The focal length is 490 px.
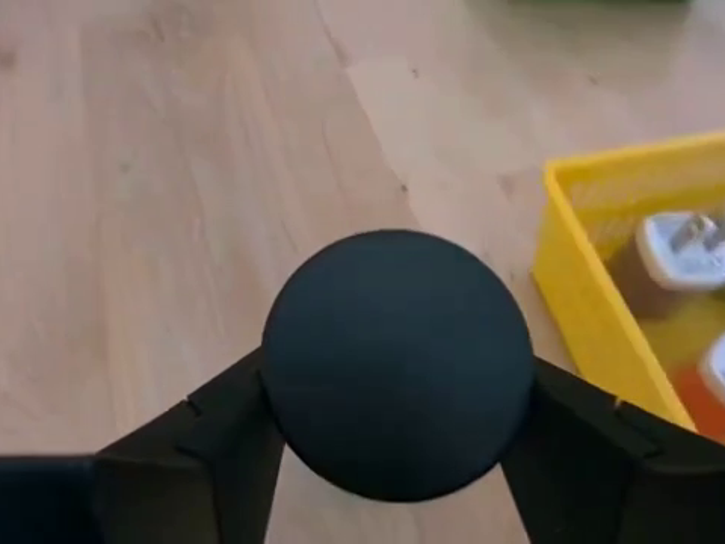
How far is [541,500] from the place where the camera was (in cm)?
8.0

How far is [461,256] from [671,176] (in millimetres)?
149

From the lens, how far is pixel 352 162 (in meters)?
0.242

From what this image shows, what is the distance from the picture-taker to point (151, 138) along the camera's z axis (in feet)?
0.793

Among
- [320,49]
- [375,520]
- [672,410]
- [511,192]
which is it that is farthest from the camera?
[320,49]

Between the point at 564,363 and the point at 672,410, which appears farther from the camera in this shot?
the point at 564,363

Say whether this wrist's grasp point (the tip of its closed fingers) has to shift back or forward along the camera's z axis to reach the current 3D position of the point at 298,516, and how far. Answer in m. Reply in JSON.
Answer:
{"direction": "forward", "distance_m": 0.054}

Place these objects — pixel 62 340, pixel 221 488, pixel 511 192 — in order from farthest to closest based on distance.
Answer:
pixel 511 192, pixel 62 340, pixel 221 488

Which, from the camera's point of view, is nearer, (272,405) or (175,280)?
(272,405)

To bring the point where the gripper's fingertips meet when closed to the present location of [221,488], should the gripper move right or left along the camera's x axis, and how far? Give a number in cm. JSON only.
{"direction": "left", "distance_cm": 2.3}

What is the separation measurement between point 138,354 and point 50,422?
0.038m

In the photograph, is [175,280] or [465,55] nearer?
[175,280]

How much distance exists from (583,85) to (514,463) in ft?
0.841

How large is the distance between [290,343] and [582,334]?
0.421ft

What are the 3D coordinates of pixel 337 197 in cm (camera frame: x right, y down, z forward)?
(-1.2, -3.5, 23.1)

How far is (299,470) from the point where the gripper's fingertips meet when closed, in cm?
8.4

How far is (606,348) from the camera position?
157 millimetres

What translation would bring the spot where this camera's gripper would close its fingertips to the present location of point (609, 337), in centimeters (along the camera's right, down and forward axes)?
(7.1, 0.1, 4.4)

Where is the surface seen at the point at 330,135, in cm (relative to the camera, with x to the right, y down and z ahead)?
(-1.7, -7.0, 25.1)

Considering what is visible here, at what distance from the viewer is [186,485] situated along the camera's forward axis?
0.052m

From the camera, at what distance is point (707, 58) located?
30.0cm

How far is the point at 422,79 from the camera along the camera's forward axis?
27.6cm

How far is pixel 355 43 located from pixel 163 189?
5.70 inches

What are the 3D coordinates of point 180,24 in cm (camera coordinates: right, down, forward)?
(-10.9, -14.8, 28.8)

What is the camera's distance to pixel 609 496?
0.064 m

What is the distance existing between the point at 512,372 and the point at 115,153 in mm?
227

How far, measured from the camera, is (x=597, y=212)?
193mm
